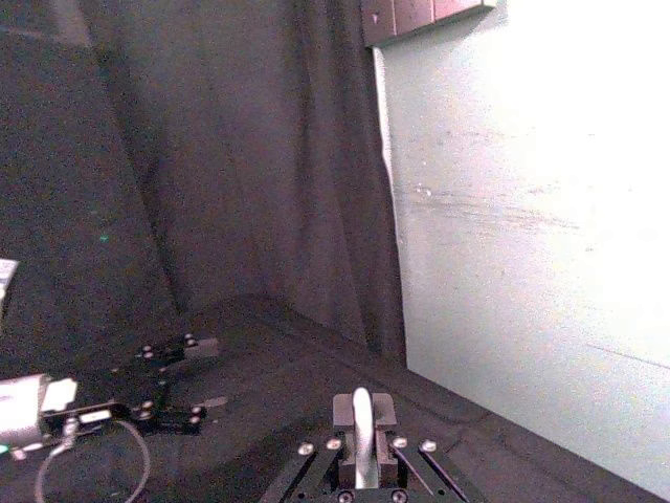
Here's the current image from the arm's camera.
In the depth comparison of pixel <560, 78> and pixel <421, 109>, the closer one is pixel <560, 78>.
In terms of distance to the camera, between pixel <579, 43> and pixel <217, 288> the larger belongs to pixel <217, 288>.
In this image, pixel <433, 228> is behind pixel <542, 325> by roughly 139mm.
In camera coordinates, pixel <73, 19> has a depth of 656mm.
